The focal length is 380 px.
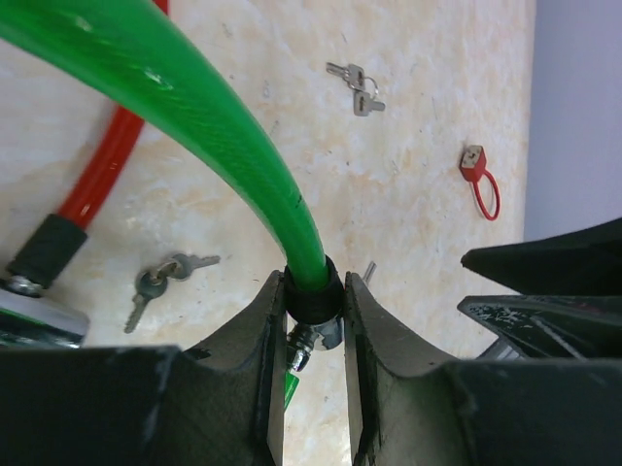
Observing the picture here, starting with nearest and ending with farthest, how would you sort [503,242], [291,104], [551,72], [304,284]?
1. [304,284]
2. [291,104]
3. [503,242]
4. [551,72]

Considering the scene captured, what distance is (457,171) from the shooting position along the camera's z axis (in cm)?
44.6

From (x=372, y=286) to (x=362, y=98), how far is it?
6.18 inches

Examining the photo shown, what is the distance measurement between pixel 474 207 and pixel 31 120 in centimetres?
47.3

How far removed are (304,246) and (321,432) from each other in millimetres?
244

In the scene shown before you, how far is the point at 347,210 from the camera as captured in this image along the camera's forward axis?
29.7cm

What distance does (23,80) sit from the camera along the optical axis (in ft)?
0.470

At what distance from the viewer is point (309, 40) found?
252 mm

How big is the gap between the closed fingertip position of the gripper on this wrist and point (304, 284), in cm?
2.8

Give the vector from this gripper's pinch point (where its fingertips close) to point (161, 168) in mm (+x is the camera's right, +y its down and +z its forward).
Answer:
(-77, -51, 37)

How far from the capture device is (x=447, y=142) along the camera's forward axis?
1.376 ft

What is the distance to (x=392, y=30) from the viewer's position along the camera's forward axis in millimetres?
323

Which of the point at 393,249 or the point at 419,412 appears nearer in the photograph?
the point at 419,412

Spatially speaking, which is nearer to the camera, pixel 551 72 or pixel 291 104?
pixel 291 104

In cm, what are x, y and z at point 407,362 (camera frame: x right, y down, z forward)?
(1.6, 2.3, 6.8)

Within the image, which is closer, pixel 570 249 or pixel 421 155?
pixel 570 249

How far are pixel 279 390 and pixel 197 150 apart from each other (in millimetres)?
72

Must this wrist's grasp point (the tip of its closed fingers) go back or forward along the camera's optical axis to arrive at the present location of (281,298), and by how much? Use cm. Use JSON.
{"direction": "back", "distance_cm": 2.9}

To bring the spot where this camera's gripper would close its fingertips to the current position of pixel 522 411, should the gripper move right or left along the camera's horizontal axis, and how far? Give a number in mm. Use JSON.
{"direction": "right", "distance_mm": 16}

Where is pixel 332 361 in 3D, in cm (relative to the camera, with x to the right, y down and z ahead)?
(1.3, 10.1, 29.9)

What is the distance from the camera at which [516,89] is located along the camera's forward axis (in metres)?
0.590

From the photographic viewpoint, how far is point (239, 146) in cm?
6.9

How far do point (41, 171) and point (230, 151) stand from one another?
0.409 feet

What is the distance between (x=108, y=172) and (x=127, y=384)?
15.1 cm

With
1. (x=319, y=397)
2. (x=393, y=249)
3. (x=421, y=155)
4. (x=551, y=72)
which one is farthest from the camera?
(x=551, y=72)

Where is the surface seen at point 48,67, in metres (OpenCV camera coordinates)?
(-0.106, -0.066, 0.148)

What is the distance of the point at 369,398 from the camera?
0.076 meters
